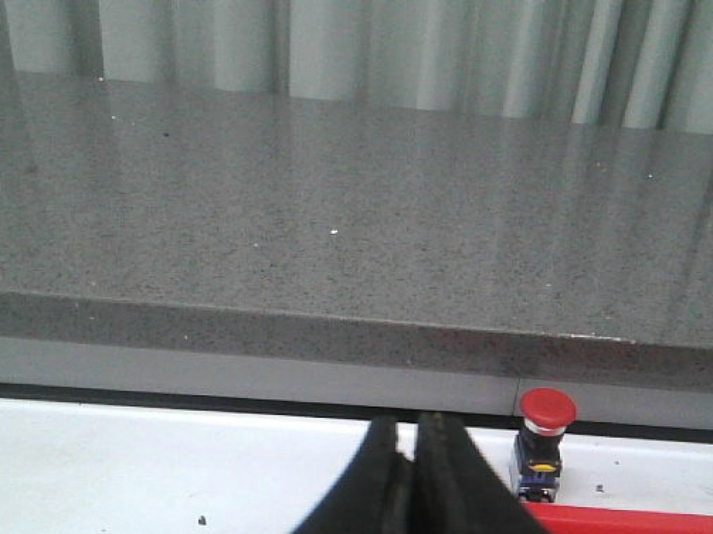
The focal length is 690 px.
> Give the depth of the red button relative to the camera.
47.8cm
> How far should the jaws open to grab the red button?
3.8cm
